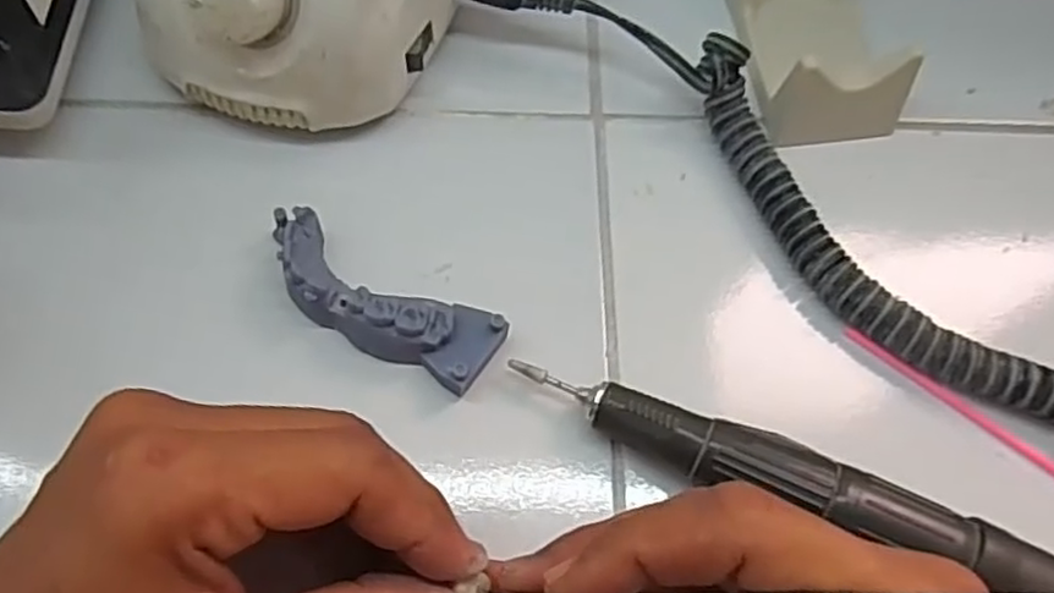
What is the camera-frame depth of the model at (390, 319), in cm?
27.4
